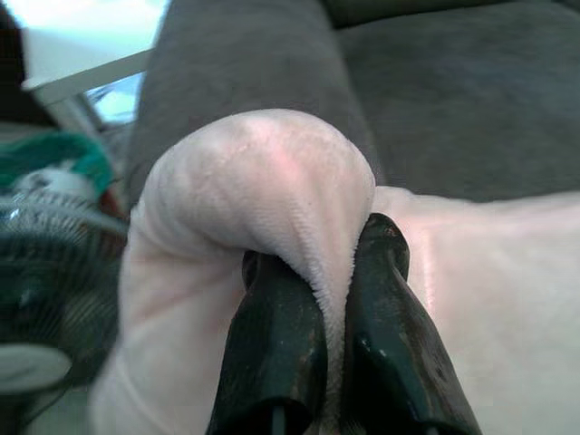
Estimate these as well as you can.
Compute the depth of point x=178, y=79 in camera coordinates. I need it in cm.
38.6

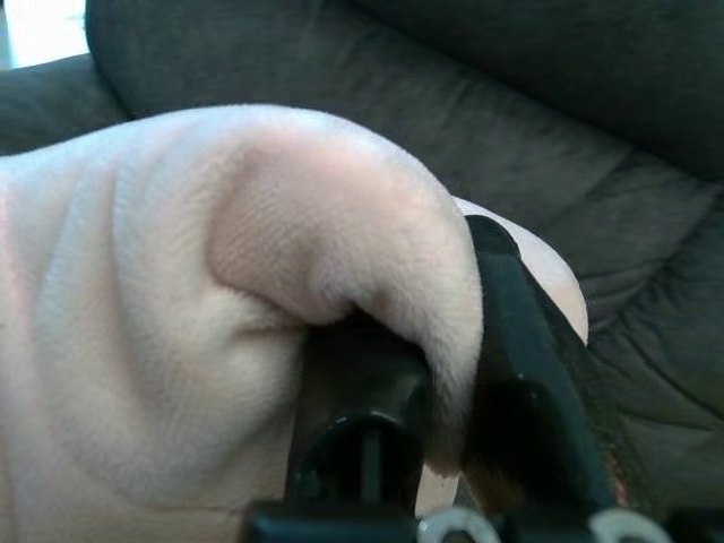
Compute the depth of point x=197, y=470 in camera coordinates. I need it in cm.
6.6

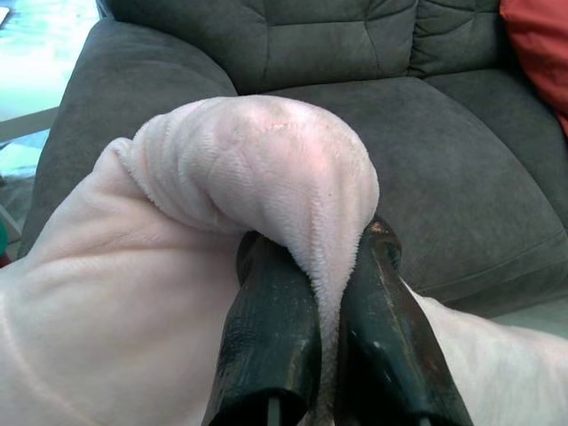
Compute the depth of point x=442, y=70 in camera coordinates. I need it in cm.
89.6

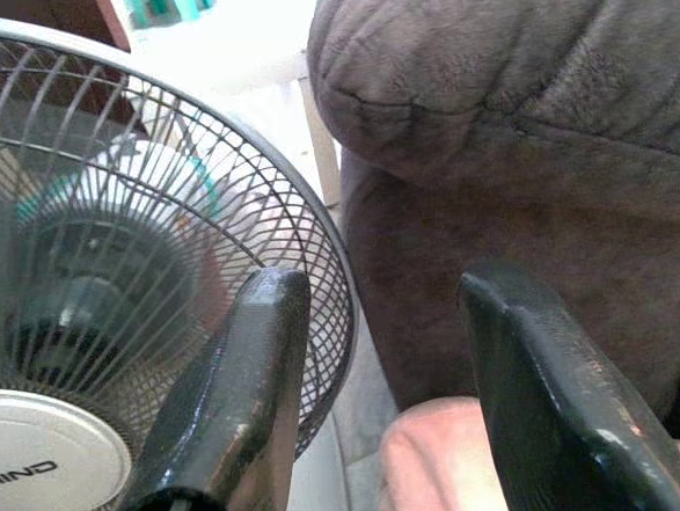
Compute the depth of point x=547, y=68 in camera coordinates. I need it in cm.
14.4

